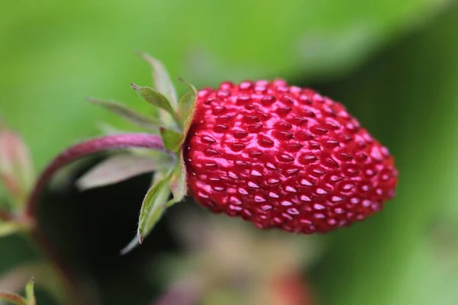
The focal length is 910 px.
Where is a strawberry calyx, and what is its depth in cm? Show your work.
Location: (171, 142)
Opposite edges: (140, 243), (162, 65)
Size in pixels = √((162 - 140)² + (243 - 65)²) = 179 px
Actual size ≈ 1.5 cm
Distance from the camera = focal length · actual size / size in pixels = 910 · 1.5 / 179 = 7.6 cm
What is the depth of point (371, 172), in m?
0.076
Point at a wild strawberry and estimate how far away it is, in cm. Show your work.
Location: (245, 157)
Opposite edges: (62, 154), (395, 169)
Size in pixels = √((395 - 62)² + (169 - 154)²) = 333 px
Actual size ≈ 2.7 cm
Distance from the camera = focal length · actual size / size in pixels = 910 · 2.7 / 333 = 7.4 cm
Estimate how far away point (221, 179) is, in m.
0.074
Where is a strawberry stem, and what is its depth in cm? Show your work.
Location: (86, 152)
Opposite edges: (27, 202), (155, 135)
Size in pixels = √((155 - 27)² + (202 - 135)²) = 144 px
Actual size ≈ 1.2 cm
Distance from the camera = focal length · actual size / size in pixels = 910 · 1.2 / 144 = 7.6 cm
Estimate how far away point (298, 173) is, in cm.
7.4
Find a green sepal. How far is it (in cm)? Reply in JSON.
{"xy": [118, 170], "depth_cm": 7.8}
